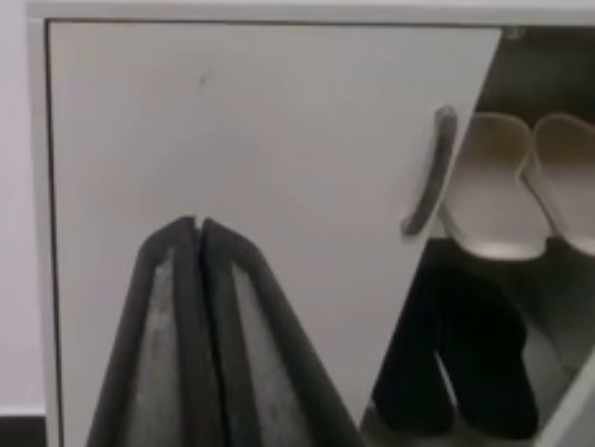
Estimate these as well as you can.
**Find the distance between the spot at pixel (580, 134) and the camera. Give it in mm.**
679 millimeters.

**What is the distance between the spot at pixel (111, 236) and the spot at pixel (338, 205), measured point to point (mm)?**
134 millimeters.

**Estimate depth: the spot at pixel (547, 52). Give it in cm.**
79 centimeters.

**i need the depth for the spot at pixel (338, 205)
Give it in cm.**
50 centimeters.

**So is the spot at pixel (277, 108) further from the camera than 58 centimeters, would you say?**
No.

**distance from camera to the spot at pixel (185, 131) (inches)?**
17 inches.

